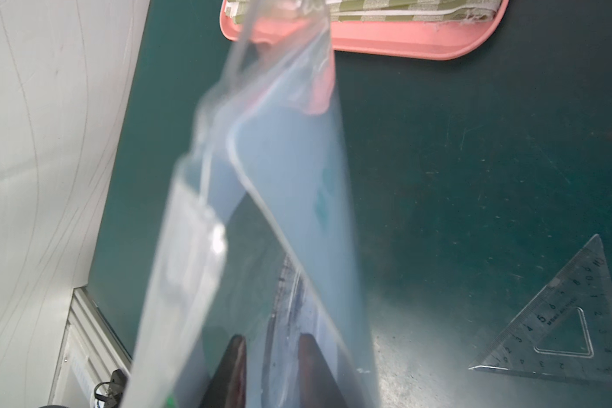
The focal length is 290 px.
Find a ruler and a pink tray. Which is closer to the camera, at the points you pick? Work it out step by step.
Ruler: pixel (579, 295), depth ≈ 18.6 cm
Pink tray: pixel (429, 40), depth ≈ 24.6 cm
Comparison: 18.6 < 24.6
Closer to the camera: ruler
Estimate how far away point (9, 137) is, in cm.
45.4
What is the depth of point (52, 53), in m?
0.46
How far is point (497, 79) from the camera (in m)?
0.22
